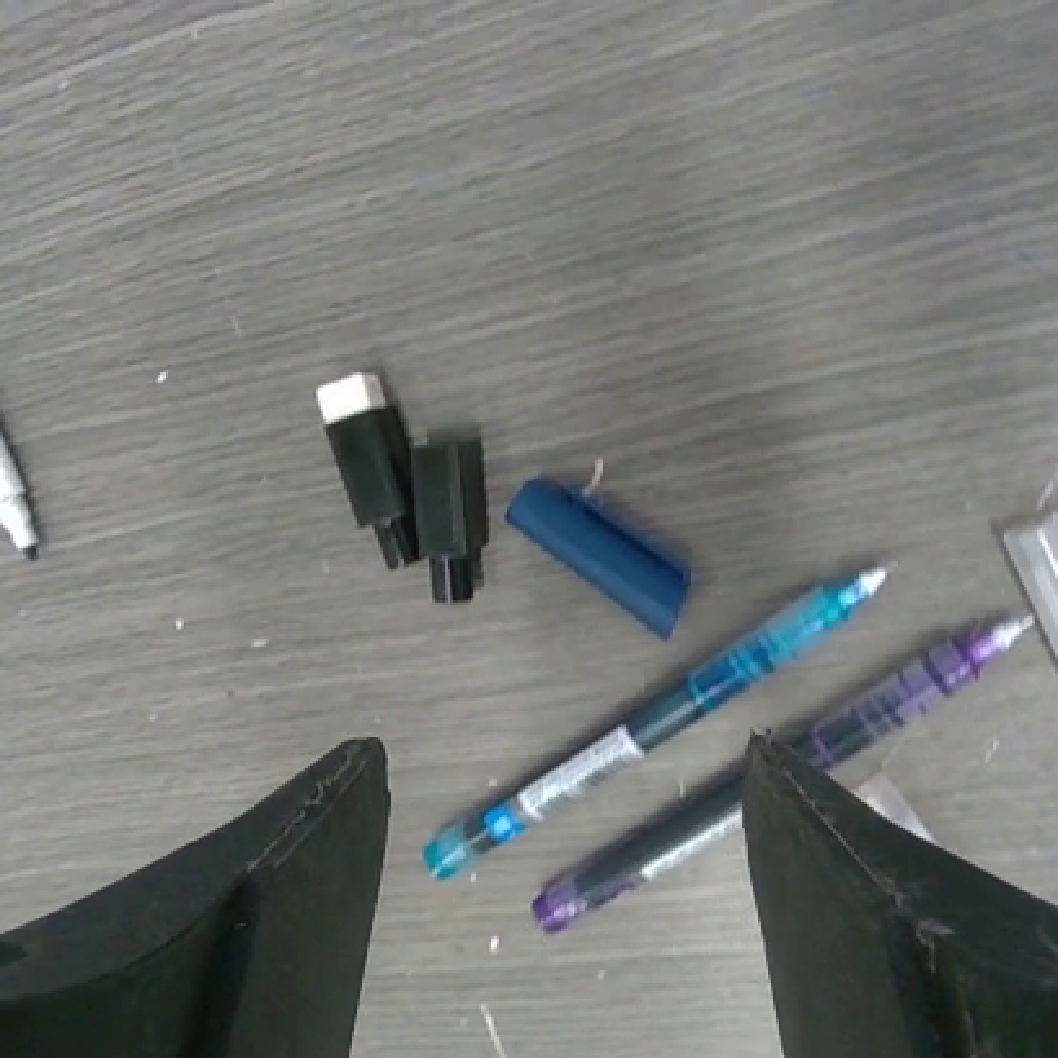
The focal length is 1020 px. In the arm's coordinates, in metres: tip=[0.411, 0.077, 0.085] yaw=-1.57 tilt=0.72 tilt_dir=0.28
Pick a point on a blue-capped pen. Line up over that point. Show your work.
Blue-capped pen: at (829, 606)
Going straight down, the gripper lands at: (642, 655)
Gap right in the image ≈ 0.038 m
Gap up in the image ≈ 0.013 m
Image right, in the arm's axes = (cos(yaw), sin(yaw)) = (cos(-1.57), sin(-1.57)) = (0.001, -1.000)
Image up, in the arm's axes = (-sin(yaw), cos(yaw)) = (1.000, 0.001)
Move = gap right · image right + gap up · image up = 0.038 · (0.001, -1.000) + 0.013 · (1.000, 0.001) = (0.013, -0.038) m
Target = tip + move = (0.411, 0.077) + (0.013, -0.038) = (0.424, 0.039) m
Distance to move = √(0.013² + (-0.038)²) = 0.040 m
Lined up before moving (within 0.02 m)? 0.040 ≥ 0.02, so no
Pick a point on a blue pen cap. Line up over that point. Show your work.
Blue pen cap: at (616, 557)
Going straight down, the gripper lands at: (642, 655)
Gap right in the image ≈ -0.004 m
Gap up in the image ≈ 0.022 m
Image right, in the arm's axes = (cos(yaw), sin(yaw)) = (cos(-1.57), sin(-1.57)) = (0.001, -1.000)
Image up, in the arm's axes = (-sin(yaw), cos(yaw)) = (1.000, 0.001)
Move = gap right · image right + gap up · image up = -0.004 · (0.001, -1.000) + 0.022 · (1.000, 0.001) = (0.022, 0.004) m
Target = tip + move = (0.411, 0.077) + (0.022, 0.004) = (0.433, 0.081) m
Distance to move = √(0.022² + 0.004²) = 0.022 m
Lined up before moving (within 0.02 m)? 0.022 ≥ 0.02, so no
